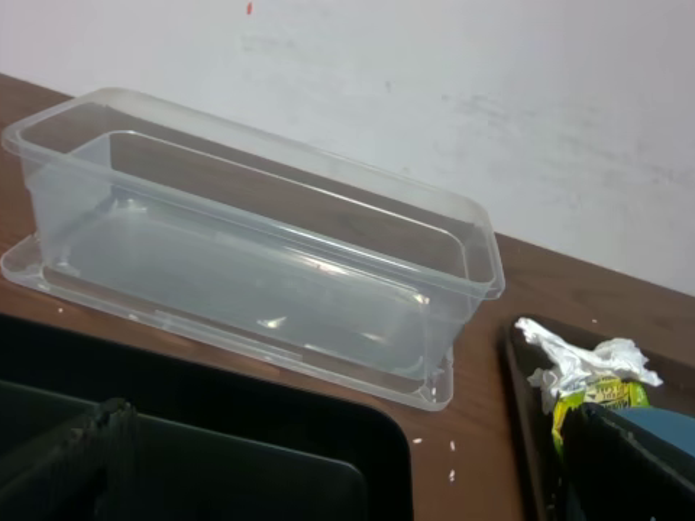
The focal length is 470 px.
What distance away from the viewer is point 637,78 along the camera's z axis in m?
0.52

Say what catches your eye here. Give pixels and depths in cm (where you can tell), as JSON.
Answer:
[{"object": "wrapper", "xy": [594, 394]}, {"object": "clear tub", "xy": [248, 248]}, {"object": "black tray", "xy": [248, 420], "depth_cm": 26.2}, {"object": "napkin", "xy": [582, 355], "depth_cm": 35.7}]

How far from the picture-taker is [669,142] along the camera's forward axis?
549mm

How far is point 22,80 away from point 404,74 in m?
0.48

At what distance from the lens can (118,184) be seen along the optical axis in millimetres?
274

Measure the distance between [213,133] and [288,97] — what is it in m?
0.21

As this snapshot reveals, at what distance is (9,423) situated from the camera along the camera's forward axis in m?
0.24

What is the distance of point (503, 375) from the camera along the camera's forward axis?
38.2 cm

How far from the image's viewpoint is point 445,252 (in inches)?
15.52

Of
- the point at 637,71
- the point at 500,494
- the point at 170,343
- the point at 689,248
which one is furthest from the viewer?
the point at 689,248

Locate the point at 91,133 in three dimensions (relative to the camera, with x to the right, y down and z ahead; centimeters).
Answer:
(-19.3, -9.5, 35.4)

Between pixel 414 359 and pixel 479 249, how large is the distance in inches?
3.64

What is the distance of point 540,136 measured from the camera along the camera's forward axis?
0.56 meters

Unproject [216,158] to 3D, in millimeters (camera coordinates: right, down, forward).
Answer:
(-110, -86, 396)

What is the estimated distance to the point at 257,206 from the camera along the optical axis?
1.343ft

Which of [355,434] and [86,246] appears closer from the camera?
[355,434]

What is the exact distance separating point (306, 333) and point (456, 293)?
0.363 feet

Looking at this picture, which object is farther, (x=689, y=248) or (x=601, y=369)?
(x=689, y=248)
